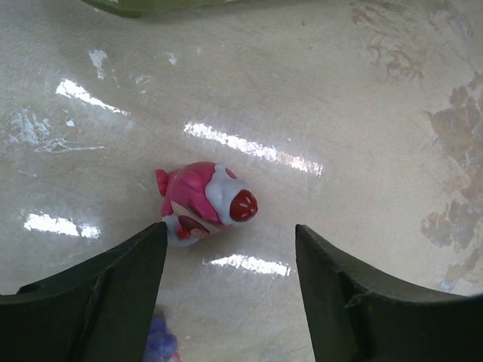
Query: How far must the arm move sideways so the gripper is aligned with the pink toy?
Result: 0.007 m to the left.
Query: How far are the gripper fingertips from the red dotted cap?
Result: Roughly 0.033 m.
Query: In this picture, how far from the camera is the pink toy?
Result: Roughly 0.121 m.
